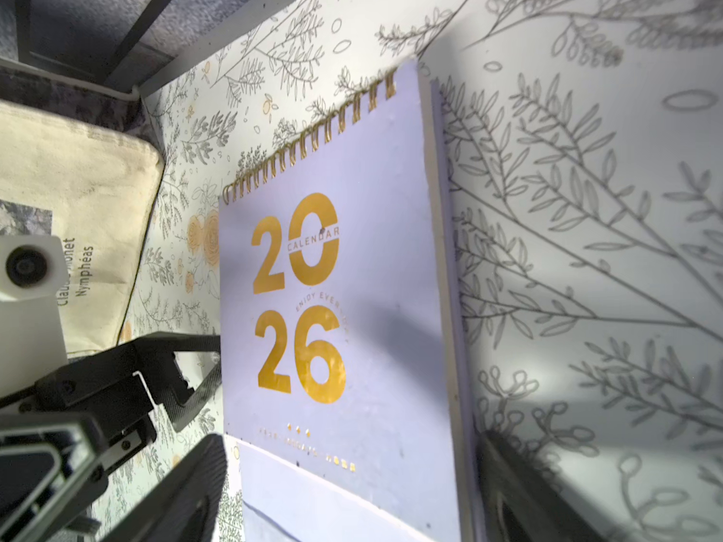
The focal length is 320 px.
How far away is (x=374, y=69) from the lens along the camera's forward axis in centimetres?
13.2

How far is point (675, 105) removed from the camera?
74 millimetres

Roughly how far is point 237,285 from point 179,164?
0.177m

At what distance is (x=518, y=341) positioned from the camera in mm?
95

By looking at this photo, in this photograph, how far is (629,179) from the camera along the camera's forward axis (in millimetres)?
79

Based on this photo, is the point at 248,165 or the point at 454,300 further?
the point at 248,165

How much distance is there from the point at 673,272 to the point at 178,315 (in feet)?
1.052

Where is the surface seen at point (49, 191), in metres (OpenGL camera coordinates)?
(-0.310, 0.074, -0.303)

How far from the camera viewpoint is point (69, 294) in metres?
0.378

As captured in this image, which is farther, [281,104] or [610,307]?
[281,104]

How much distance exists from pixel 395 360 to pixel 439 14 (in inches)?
4.38

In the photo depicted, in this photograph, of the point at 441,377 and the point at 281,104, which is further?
the point at 281,104

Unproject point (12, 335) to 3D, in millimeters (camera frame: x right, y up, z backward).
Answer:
(-189, -33, -165)

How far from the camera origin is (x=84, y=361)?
18.4 centimetres

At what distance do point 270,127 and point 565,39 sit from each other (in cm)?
14.7

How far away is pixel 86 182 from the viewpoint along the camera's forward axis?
1.027 feet

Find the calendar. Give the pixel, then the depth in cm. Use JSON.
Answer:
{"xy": [330, 300], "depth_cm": 12.6}

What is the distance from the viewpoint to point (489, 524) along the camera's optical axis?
0.088m
